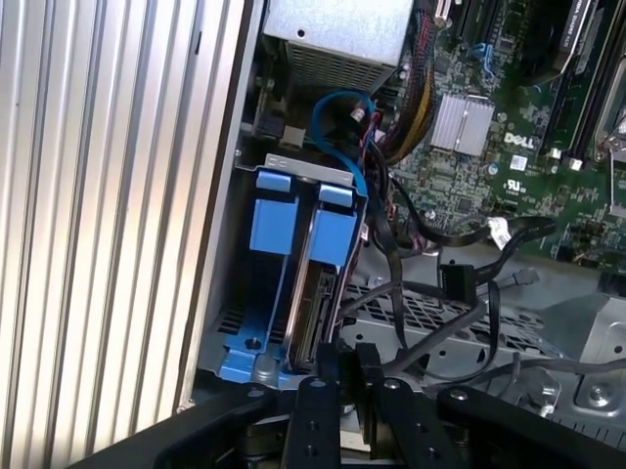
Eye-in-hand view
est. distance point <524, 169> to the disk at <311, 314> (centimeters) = 23.8
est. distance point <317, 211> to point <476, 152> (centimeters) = 18.8
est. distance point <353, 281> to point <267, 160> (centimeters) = 19.2
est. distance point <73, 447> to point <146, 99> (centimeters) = 35.5
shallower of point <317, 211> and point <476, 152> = point <317, 211>
